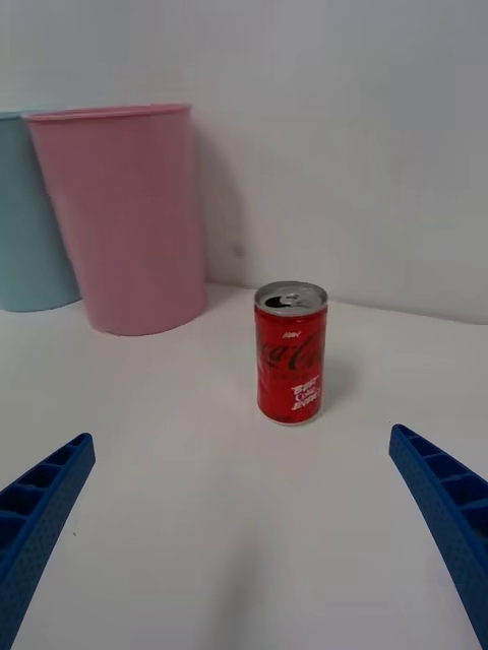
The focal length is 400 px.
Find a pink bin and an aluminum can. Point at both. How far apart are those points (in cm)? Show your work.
Pink bin: at (128, 217), depth ~ 37.9 cm
Aluminum can: at (291, 352), depth ~ 27.8 cm
Offset in the image plane ~ 18.7 cm
Depth offset = 37.9 - 27.8 = 10.1 cm
Distance = sqrt(offset in the image plane**2 + depth offset**2) = sqrt(18.7**2 + 10.1**2) = 21.3 cm
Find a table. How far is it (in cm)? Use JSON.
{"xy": [204, 529], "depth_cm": 24.2}
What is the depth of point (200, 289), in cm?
47.6
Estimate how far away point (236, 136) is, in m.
0.444
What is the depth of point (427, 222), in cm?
40.9
